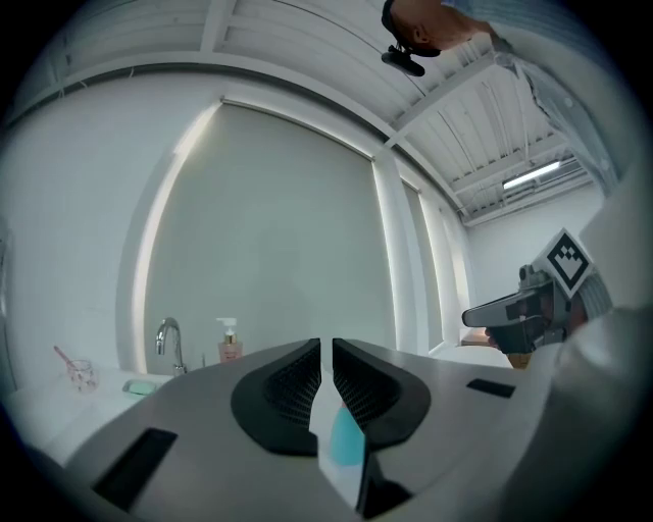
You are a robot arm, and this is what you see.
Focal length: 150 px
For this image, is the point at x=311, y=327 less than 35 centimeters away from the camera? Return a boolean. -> false
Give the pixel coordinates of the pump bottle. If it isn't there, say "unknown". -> x=230, y=340
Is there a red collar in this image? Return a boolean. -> false
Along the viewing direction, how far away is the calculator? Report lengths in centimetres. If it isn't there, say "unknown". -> unknown
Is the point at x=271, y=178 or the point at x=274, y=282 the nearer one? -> the point at x=274, y=282
